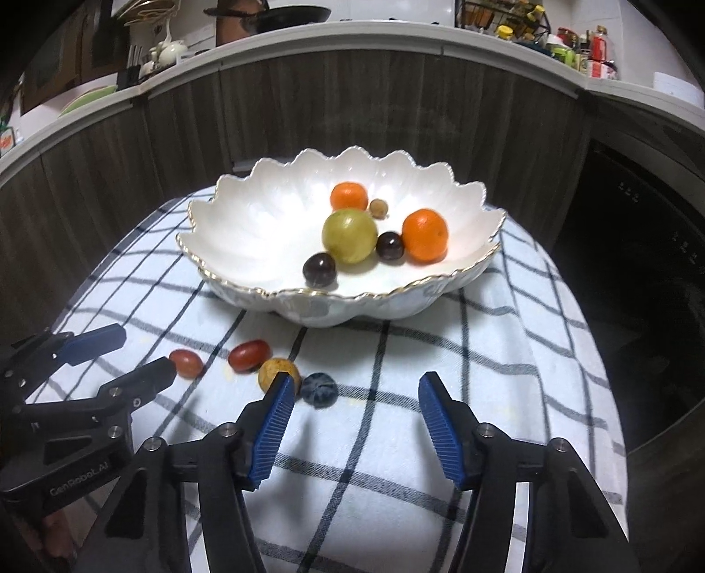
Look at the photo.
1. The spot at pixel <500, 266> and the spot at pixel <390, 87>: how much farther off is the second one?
Estimated 23.9 cm.
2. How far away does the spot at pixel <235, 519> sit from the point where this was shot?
That's 4.2 cm.
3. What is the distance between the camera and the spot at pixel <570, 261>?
Its depth is about 53.4 cm.
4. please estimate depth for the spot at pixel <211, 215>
That's 22.8 cm.
